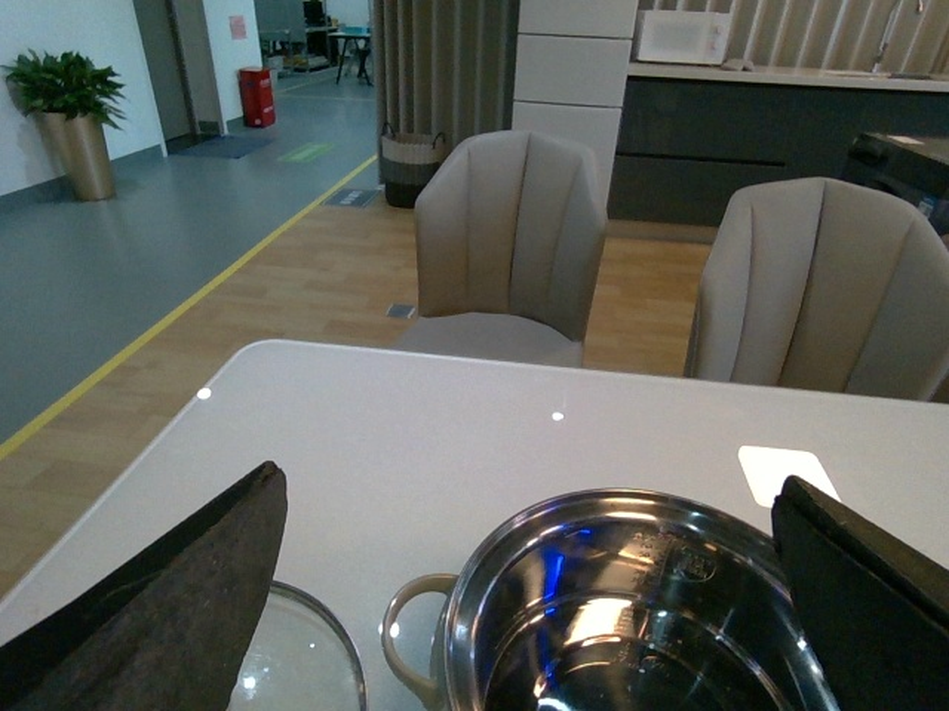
Move the jaws to point at the pot at 608,599: how far each way?
right by 0.083 m, then down by 0.270 m
How much approach distance remains between the fingertips and the pot at 608,599?
about 0.190 m
